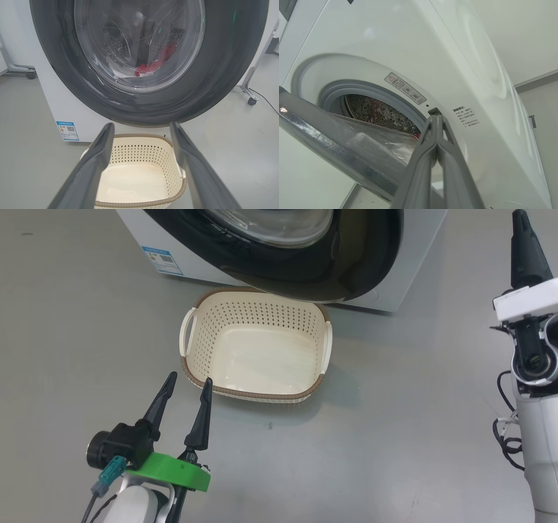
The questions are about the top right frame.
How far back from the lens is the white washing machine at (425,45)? Roughly 20.7 centimeters
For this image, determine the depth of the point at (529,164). Roughly 34.2 centimeters
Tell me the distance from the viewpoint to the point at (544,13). Roughly 57.5 centimeters
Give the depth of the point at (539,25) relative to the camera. Roughly 60.4 centimeters
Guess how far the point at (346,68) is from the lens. Roughly 28.4 centimeters
